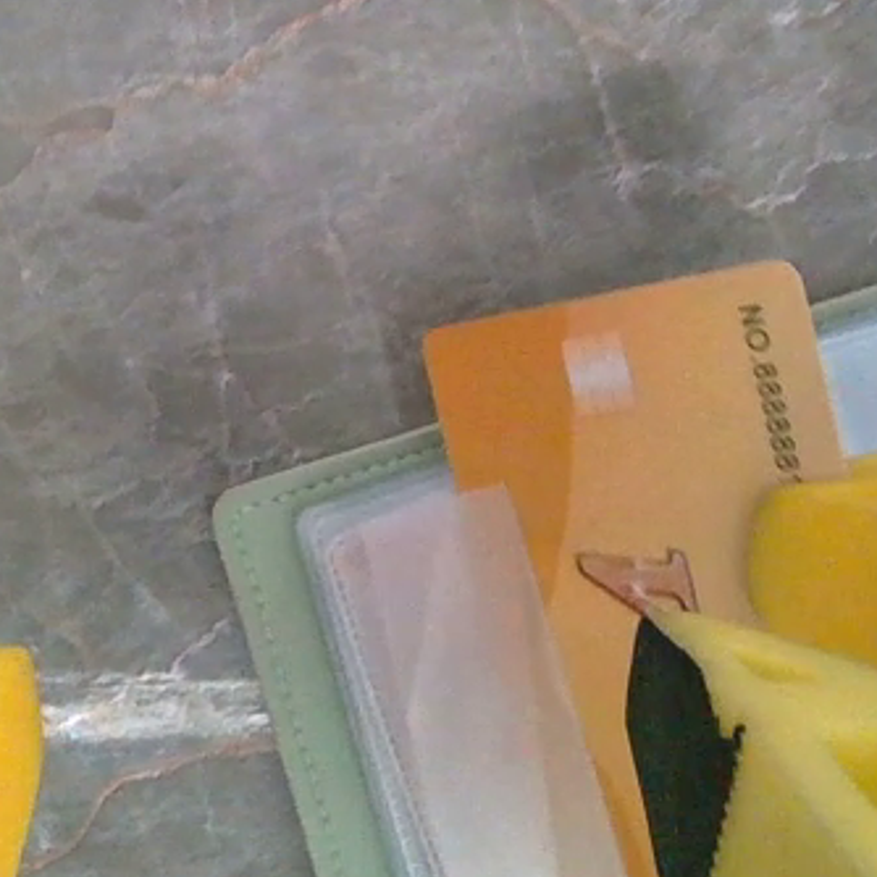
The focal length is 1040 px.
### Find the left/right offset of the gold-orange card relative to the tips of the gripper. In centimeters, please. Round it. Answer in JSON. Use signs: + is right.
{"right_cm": 4}

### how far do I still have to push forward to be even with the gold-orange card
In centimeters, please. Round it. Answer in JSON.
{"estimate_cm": 4}

